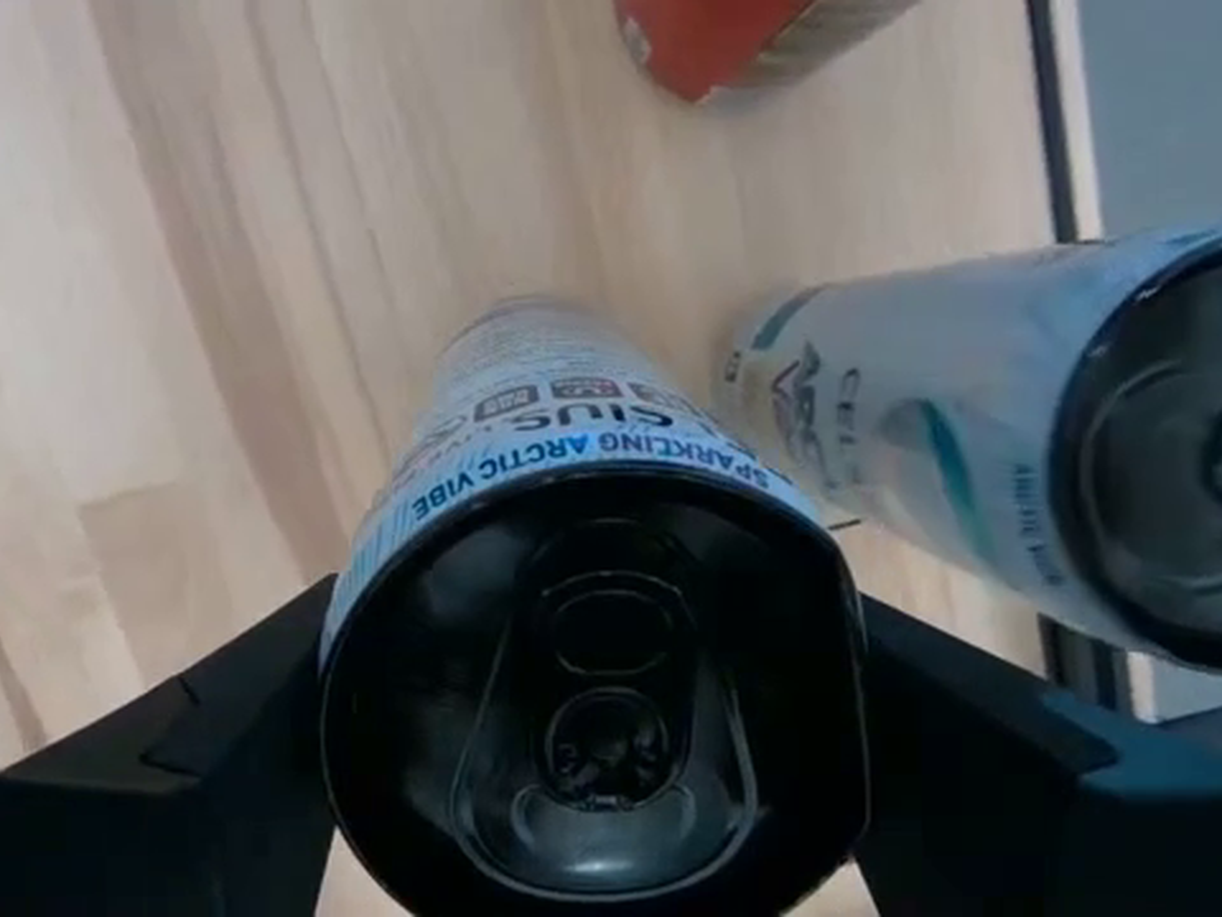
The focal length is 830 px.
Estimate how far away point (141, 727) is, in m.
0.07
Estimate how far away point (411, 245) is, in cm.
24.3
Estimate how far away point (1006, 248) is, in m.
0.24
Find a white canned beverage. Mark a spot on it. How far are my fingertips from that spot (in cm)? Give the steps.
Where the fingertips would meet: at (586, 604), depth ≈ 10.9 cm
White canned beverage: at (596, 638), depth ≈ 7.9 cm
Forward = object depth − fingertip depth = 7.9 − 10.9 = -3.0 cm
Right of the fingertips ≈ -0.2 cm
Down from the fingertips ≈ -0.2 cm
Total distance = √(forward² + right² + down²) = √((-3.0)² + (-0.2)² + (-0.2)²) = 3.0 cm
